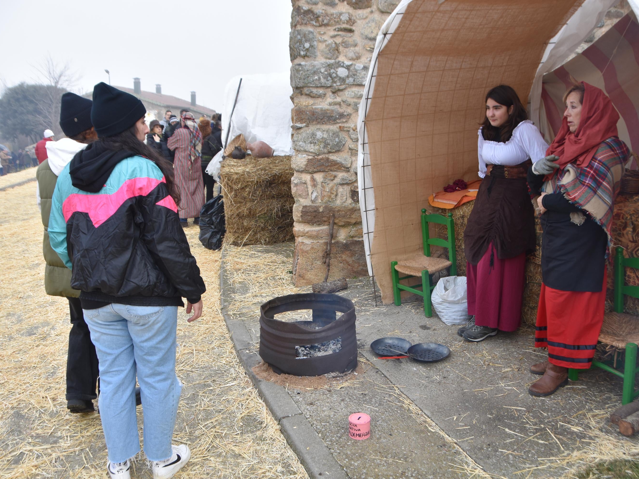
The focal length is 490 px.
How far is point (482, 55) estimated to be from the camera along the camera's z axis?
3.99 metres

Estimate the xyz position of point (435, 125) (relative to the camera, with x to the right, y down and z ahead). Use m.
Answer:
(1.06, -1.04, 4.41)

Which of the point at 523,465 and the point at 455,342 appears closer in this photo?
the point at 523,465

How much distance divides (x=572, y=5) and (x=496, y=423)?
2.97 meters

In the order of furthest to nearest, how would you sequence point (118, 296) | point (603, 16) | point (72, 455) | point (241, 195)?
point (241, 195) → point (603, 16) → point (72, 455) → point (118, 296)

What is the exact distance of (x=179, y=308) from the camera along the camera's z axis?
5.07 m

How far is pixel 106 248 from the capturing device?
6.84 feet

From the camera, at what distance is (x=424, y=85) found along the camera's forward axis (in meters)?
4.11

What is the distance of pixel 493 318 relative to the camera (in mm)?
3666

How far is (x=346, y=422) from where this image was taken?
2791 mm

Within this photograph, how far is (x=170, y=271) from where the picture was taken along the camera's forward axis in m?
2.14

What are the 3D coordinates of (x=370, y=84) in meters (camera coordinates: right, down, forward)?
(0.41, -1.25, 3.92)

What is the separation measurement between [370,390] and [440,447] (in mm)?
693

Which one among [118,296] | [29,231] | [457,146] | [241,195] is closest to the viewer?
[118,296]

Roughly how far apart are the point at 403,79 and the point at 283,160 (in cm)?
389

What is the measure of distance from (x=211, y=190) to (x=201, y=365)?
6343mm

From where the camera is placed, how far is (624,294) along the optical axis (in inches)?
122

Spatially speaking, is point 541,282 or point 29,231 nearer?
point 541,282

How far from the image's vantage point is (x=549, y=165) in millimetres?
2843

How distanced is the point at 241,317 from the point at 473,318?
205cm

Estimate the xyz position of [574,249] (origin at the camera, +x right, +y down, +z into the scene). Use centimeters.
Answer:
(144, 6, 274)

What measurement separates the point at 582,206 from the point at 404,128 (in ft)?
6.53

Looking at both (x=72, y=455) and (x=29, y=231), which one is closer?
(x=72, y=455)
